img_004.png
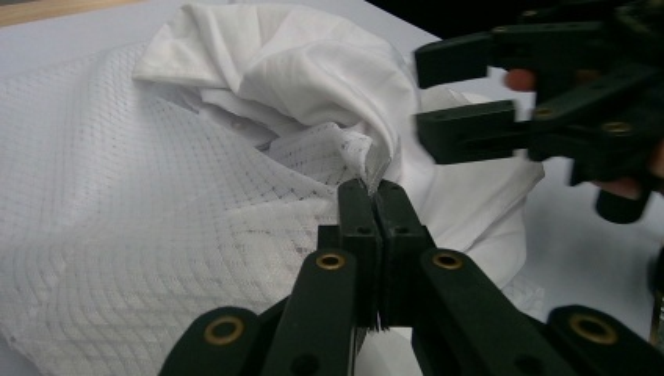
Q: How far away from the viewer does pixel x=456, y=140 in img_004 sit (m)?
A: 0.125
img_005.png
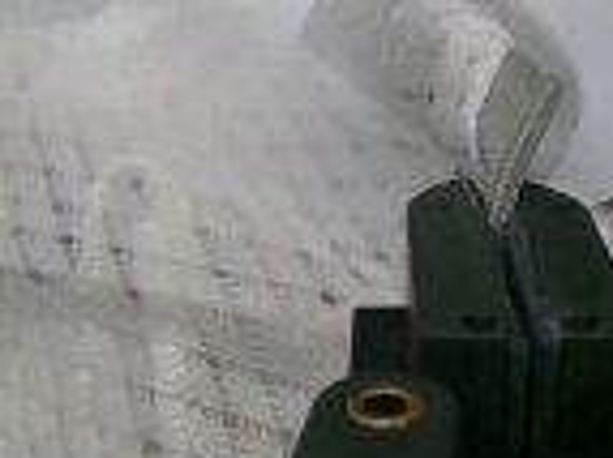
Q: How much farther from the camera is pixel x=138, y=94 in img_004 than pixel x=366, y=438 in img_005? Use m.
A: 0.180
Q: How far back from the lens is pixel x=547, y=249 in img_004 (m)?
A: 0.223
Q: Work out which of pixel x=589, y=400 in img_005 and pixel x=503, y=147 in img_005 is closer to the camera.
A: pixel x=589, y=400 in img_005
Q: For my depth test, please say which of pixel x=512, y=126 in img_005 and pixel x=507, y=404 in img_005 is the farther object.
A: pixel x=512, y=126 in img_005
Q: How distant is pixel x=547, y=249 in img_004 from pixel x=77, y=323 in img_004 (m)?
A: 0.264
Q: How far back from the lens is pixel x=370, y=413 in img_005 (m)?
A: 0.073
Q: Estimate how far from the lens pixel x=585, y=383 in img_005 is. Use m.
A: 0.075
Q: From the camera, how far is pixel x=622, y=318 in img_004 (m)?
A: 0.198
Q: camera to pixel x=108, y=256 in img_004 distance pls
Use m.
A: 0.168
